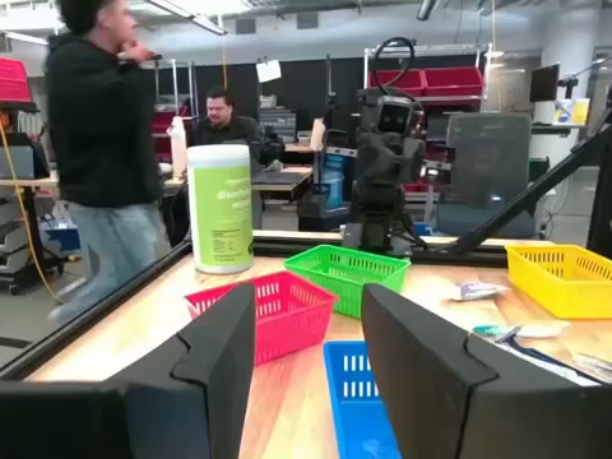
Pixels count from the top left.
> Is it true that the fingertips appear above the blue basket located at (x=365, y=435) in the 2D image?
Yes.
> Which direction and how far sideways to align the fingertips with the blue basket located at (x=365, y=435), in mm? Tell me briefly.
Estimate: 65 millimeters to the right.
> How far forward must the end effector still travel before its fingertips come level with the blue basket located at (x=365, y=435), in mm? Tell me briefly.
Approx. 165 millimeters.
